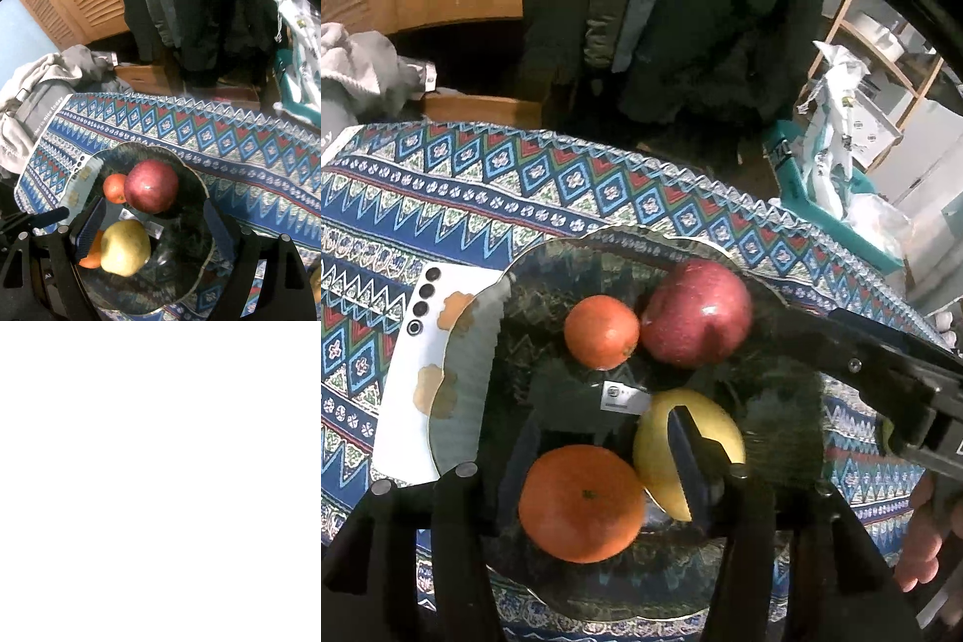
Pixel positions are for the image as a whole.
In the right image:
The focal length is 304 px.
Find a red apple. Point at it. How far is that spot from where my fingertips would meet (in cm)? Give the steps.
Where the fingertips would meet: at (601, 412), depth: about 13.1 cm
Red apple: at (698, 314), depth: about 15.9 cm
Forward = object depth - fingertip depth = 15.9 - 13.1 = 2.8 cm
Right of the fingertips: about 5.3 cm
Down from the fingertips: about -4.5 cm
Total distance = sqrt(forward^2 + right^2 + down^2) = sqrt(2.8^2 + 5.3^2 + (-4.5)^2) = 7.5 cm
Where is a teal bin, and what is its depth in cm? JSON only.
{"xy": [826, 198], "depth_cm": 39.0}
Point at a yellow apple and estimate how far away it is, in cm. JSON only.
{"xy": [653, 445], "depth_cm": 14.2}
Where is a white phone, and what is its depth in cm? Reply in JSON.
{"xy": [407, 376], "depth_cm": 17.1}
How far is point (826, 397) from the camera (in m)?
0.20
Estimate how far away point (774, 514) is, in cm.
5.5
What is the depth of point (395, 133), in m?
0.21
